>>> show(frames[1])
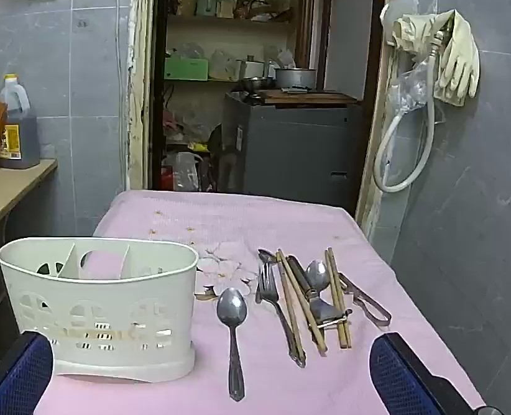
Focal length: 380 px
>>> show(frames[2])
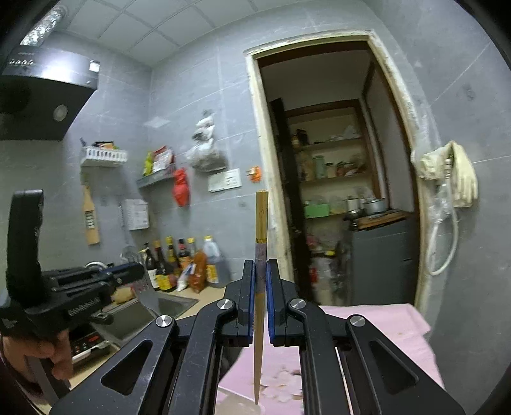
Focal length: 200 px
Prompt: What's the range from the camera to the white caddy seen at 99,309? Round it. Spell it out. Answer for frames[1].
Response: thirty centimetres

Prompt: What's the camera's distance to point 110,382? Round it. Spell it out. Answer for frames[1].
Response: thirty-three centimetres

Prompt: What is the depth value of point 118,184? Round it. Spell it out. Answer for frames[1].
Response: one hundred two centimetres

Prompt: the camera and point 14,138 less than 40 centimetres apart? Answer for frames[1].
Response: no

